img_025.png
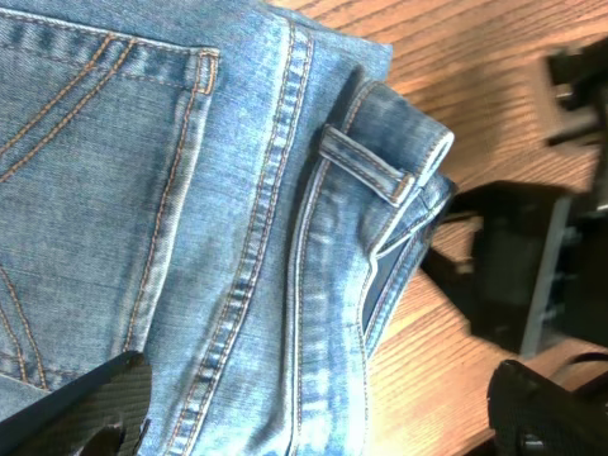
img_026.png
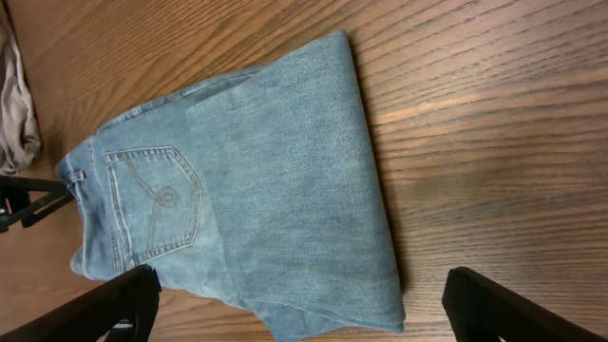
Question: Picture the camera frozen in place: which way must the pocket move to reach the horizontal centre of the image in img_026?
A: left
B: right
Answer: B: right

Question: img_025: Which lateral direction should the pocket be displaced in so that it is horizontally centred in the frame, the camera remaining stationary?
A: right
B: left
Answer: A: right

